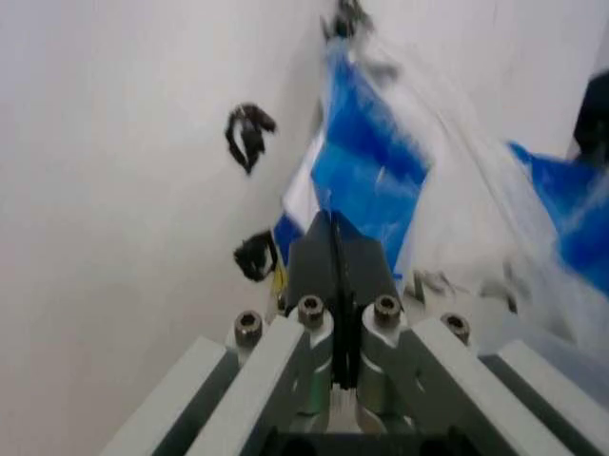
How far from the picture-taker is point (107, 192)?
1.236 ft

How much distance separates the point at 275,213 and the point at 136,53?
22.1 cm

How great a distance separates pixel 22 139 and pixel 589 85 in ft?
2.79

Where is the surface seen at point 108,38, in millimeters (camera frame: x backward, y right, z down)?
(-339, -215, -159)

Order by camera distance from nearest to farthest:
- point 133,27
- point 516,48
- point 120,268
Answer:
point 133,27 < point 120,268 < point 516,48

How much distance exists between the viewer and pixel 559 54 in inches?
20.17

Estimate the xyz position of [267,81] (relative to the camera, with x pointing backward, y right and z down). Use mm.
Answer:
(-398, -46, -144)

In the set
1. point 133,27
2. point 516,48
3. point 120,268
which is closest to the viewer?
point 133,27

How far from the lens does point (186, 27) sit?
357 millimetres

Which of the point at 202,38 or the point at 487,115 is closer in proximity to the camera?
the point at 202,38

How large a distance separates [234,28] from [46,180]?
0.842 feet

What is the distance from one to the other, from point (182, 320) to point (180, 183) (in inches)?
5.91

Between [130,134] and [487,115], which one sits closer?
[130,134]

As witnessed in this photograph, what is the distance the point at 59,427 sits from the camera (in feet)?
1.42

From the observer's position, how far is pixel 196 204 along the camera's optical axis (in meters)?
0.41

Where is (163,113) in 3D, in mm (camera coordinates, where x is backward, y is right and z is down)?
(-373, -169, -106)

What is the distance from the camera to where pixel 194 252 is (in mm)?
425

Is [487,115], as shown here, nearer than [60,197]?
No

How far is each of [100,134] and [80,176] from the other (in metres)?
0.04

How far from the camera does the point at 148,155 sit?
0.38 meters

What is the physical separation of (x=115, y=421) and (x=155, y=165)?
29.3 centimetres

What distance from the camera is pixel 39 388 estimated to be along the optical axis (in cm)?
41.1

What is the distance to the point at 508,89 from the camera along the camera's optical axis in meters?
0.50
